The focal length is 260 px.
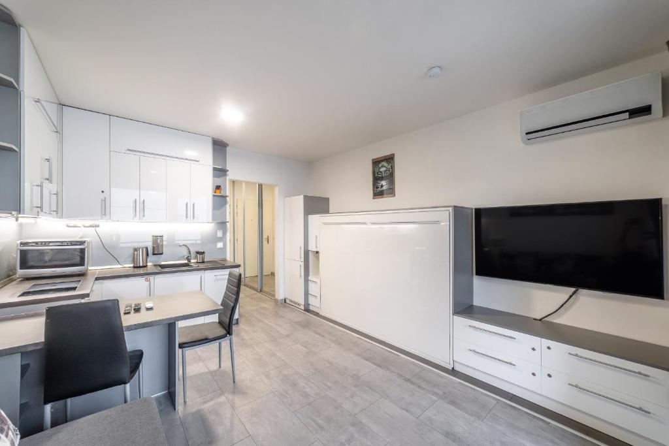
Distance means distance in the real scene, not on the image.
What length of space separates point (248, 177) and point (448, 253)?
3.45 m

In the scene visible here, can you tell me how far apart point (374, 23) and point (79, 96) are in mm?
2967

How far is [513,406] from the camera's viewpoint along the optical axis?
2.15 meters

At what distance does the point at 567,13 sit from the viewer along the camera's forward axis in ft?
5.19

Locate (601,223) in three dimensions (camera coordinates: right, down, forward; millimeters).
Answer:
(2062, 5, 2031)

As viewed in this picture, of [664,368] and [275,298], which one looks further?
[275,298]

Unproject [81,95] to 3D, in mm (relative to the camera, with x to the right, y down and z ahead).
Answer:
(-2526, -1271, 2623)

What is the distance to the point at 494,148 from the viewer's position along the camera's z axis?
2785 millimetres

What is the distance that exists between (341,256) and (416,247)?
1282mm

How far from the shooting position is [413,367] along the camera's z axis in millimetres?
2729

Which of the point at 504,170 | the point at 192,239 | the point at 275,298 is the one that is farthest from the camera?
the point at 275,298

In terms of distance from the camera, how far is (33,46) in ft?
6.10

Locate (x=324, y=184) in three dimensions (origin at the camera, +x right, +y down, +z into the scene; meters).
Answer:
(-0.20, -0.74, 5.07)

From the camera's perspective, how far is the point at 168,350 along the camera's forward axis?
2236 millimetres

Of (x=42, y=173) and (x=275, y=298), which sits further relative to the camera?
(x=275, y=298)

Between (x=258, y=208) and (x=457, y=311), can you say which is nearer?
(x=457, y=311)

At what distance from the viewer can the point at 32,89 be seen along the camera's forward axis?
1808mm

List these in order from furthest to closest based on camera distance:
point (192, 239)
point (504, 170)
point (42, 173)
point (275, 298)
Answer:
1. point (275, 298)
2. point (192, 239)
3. point (504, 170)
4. point (42, 173)

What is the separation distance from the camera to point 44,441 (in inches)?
39.9

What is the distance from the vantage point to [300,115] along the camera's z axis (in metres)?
3.06

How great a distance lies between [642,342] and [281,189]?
4757 millimetres

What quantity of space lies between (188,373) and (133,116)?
297 cm

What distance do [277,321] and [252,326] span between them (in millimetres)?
366
